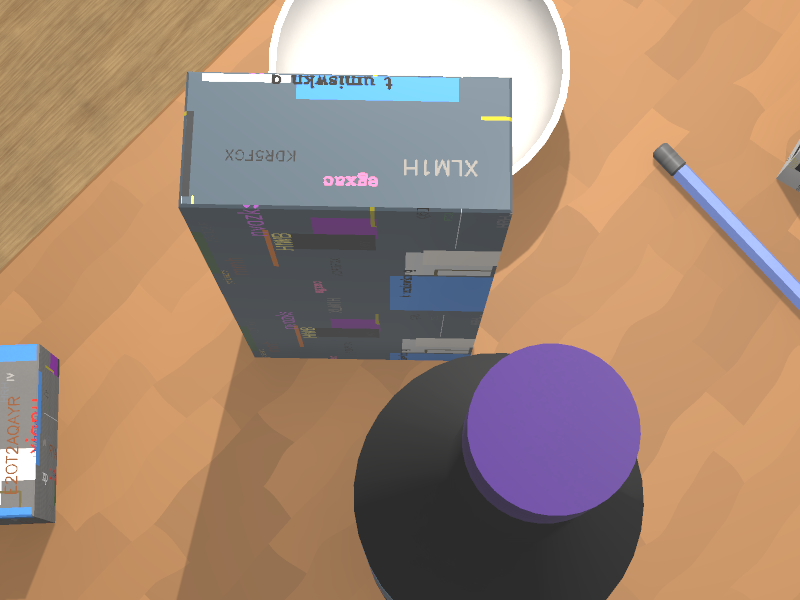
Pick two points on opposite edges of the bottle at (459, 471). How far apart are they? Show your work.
Actual size ≈ 7.3 cm
Edge pixels: (356, 471), (639, 471)
Apparent size = 639 − 356 = 283 px
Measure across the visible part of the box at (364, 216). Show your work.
Actual size ≈ 9.0 cm
Edge pixels: (181, 213), (510, 219)
Apparent size = √((510 − 181)² + (219 − 213)²) = 329 px
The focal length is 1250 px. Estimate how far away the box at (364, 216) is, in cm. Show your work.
Distance from the camera = focal length × actual size / apparent size = 1250 × 9.0 / 329 = 34.2 cm
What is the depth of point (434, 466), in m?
0.284
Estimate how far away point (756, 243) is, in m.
0.532
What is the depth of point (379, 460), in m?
0.316
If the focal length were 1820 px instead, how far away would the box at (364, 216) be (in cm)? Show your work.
Distance from the camera = focal length × actual size / apparent size = 1820 × 9.0 / 329 = 49.8 cm
